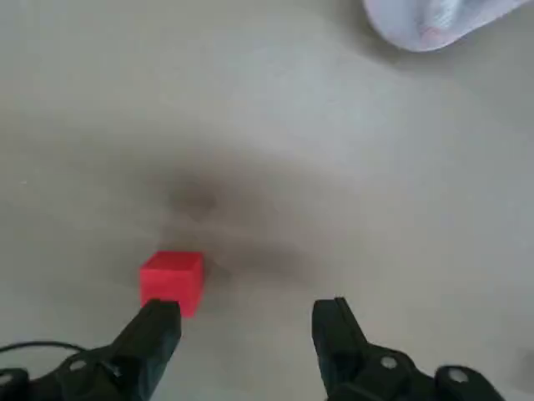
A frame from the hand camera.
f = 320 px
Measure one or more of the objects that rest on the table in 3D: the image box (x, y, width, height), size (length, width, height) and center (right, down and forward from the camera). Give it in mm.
1. red cube: [140, 251, 64, 66]; [38, 34, 37]; [-66, 57, 231] mm

